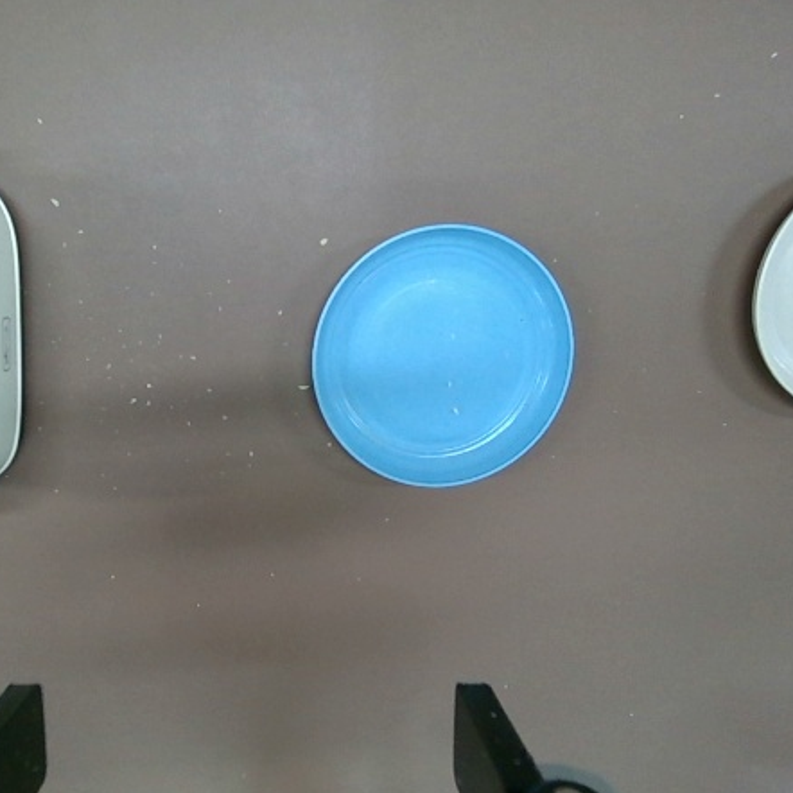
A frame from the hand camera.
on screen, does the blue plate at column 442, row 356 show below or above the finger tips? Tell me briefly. In the 2D image, the blue plate at column 442, row 356 is above the finger tips.
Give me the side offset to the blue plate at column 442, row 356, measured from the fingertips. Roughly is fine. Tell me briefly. Measured left/right from the fingertips, the blue plate at column 442, row 356 sits 12 cm right.
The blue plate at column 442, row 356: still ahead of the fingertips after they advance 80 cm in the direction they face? No.
